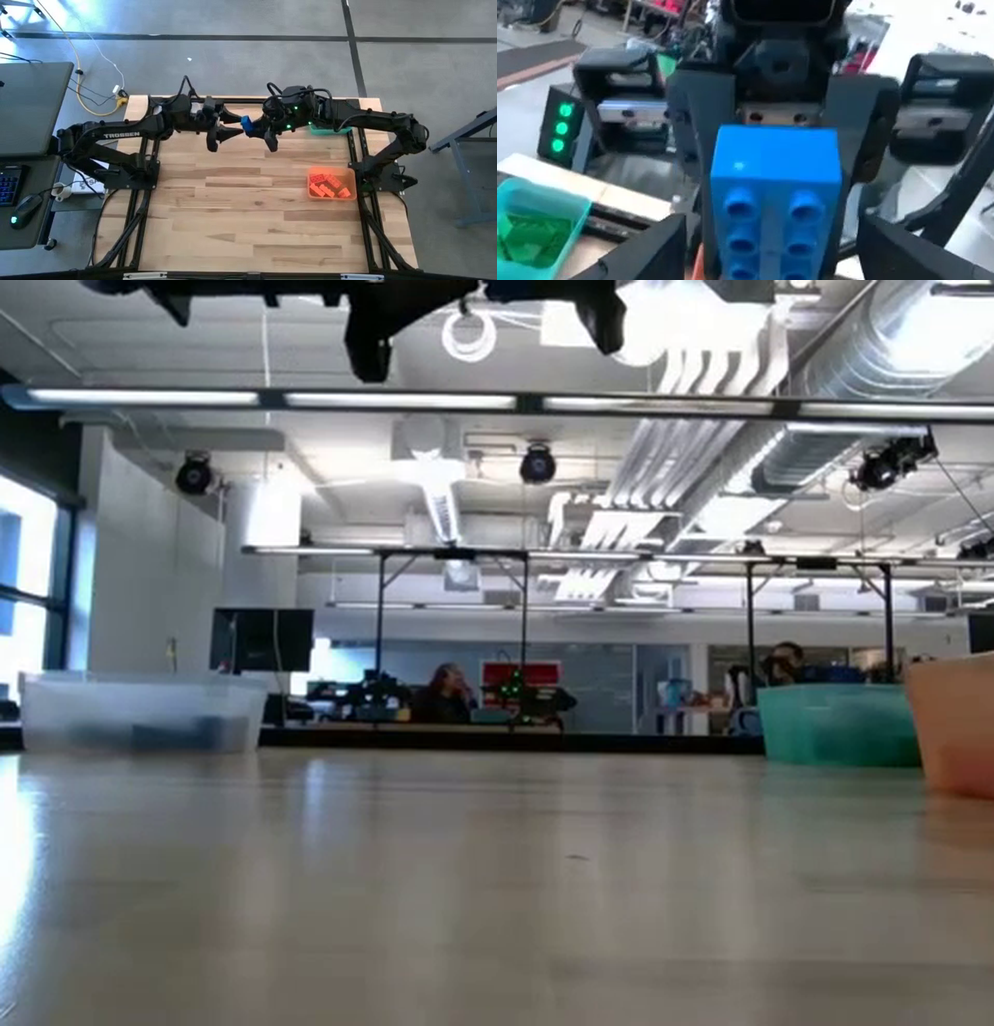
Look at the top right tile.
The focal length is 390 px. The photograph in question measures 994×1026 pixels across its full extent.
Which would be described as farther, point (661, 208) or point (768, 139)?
point (661, 208)

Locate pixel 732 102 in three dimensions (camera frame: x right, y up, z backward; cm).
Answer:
(-0.6, 1.7, -17.4)

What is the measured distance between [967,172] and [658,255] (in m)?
0.64

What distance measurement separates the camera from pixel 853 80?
0.554 feet

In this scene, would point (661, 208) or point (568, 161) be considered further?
point (568, 161)

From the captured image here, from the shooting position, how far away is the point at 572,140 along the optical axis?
2441 millimetres

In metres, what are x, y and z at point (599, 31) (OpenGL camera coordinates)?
(-2.256, 1.659, -6.059)

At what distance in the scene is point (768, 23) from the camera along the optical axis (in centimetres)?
17.6

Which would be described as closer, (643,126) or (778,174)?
(778,174)

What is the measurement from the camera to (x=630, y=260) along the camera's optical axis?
0.240 ft

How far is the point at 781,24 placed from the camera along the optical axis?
176 mm

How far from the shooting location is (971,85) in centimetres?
18.8

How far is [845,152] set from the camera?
0.545 ft

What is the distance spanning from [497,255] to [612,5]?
616.3cm

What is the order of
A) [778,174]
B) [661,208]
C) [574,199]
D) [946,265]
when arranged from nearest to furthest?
[946,265] < [778,174] < [574,199] < [661,208]

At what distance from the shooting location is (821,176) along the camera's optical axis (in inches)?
3.73

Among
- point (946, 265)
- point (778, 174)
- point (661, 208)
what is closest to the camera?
point (946, 265)

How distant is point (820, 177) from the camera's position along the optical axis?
9.4 centimetres

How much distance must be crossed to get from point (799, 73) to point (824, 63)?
1.3 centimetres

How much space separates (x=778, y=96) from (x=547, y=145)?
2.68 meters

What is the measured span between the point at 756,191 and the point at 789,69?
93 millimetres

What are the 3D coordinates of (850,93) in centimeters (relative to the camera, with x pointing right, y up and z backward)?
(4.5, 2.0, -16.8)

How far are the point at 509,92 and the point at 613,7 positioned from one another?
302.7 centimetres
